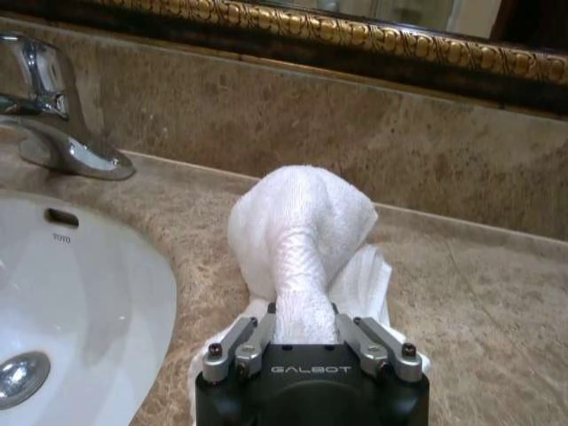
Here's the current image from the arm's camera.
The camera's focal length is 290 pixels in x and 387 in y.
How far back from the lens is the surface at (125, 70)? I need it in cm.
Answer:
41.2
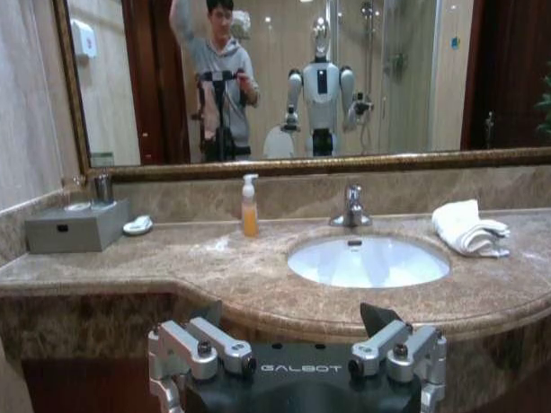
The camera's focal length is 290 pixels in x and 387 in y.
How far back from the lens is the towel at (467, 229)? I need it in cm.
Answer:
68.8
